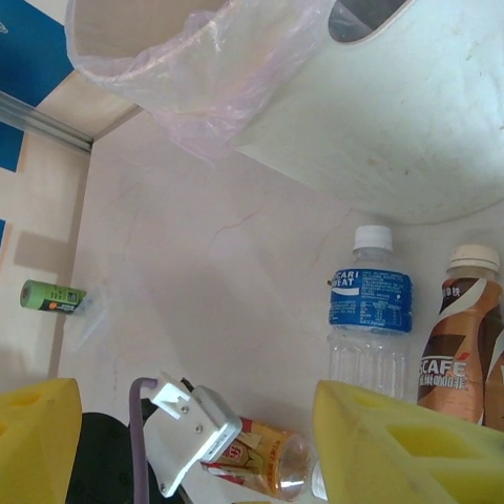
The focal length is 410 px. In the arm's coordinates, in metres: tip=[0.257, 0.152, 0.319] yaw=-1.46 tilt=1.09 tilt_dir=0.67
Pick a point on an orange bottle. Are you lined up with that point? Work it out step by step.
Orange bottle: at (469, 382)
Spot straight below the gripper: (484, 411)
Offset right in the picture: about -0.004 m
Offset up in the picture: about 0.018 m
Picture right, in the arm's axes = (cos(yaw), sin(yaw)) = (cos(-1.46), sin(-1.46)) = (0.111, -0.994)
Picture up, in the arm's axes = (-sin(yaw), cos(yaw)) = (0.994, 0.111)
Move = offset right * picture right + offset up * picture up = -0.004 * (0.111, -0.994) + 0.018 * (0.994, 0.111) = (0.017, 0.006) m
Goal = tip + move = (0.257, 0.152) + (0.017, 0.006) = (0.274, 0.158) m
Length of the move = sqrt(0.017^2 + 0.006^2) = 0.018 m
Lined up (within 0.02 m)? 0.018 < 0.02, so yes
